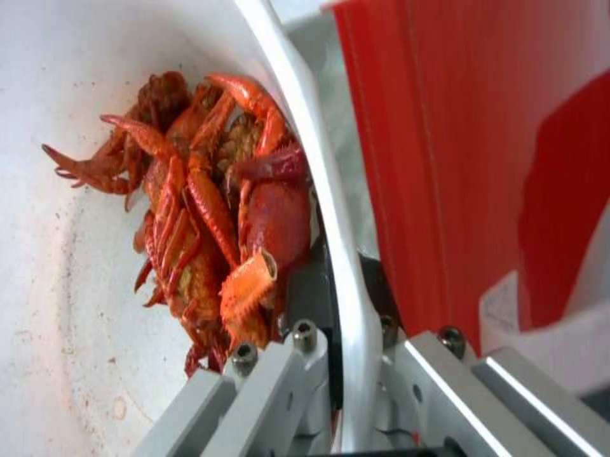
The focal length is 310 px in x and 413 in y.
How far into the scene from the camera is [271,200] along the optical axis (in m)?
0.12

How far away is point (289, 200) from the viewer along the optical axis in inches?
4.70

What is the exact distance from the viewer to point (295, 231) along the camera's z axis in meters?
0.12

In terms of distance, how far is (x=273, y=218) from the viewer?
117 mm
